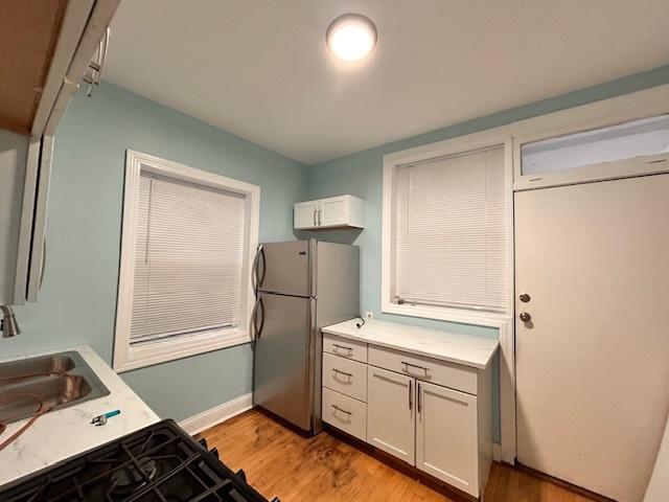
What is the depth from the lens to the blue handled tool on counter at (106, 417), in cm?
91.7
